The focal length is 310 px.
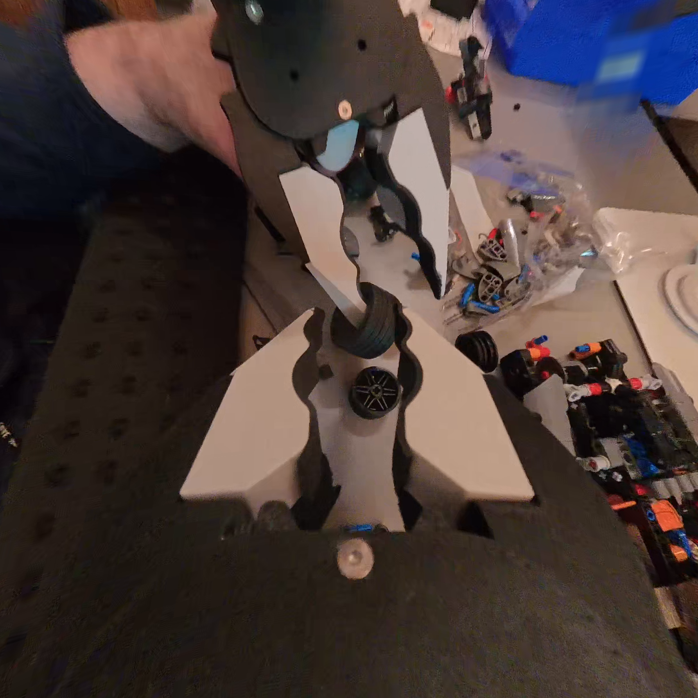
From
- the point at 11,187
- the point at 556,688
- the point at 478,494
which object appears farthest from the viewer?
the point at 11,187

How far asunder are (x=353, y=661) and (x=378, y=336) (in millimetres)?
145

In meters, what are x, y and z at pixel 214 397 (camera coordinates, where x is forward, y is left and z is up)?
(0.085, 0.036, -0.013)

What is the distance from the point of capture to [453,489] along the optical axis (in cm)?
6.4

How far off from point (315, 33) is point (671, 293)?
1.155 feet

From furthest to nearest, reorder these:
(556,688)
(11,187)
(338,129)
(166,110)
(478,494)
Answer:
(11,187) → (166,110) → (338,129) → (478,494) → (556,688)

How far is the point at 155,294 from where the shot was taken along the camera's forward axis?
0.646 ft

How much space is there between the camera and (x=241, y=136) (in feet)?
0.416

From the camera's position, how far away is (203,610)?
4.6 cm

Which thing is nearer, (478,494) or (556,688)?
(556,688)

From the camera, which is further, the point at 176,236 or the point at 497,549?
the point at 176,236

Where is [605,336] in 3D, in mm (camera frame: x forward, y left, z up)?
(258, -216, 11)

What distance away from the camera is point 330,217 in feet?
0.492

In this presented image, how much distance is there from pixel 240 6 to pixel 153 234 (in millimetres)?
146

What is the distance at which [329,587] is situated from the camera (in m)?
0.047

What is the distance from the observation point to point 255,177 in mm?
134

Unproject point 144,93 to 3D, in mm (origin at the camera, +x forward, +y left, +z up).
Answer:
(165, 107, 135)

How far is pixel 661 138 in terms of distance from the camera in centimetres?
38.5

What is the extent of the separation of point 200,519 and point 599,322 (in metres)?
0.321

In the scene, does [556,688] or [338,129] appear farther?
[338,129]

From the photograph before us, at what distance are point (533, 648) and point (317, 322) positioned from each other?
0.103 meters

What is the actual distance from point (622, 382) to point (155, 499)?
0.241 metres

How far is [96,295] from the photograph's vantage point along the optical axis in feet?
0.634
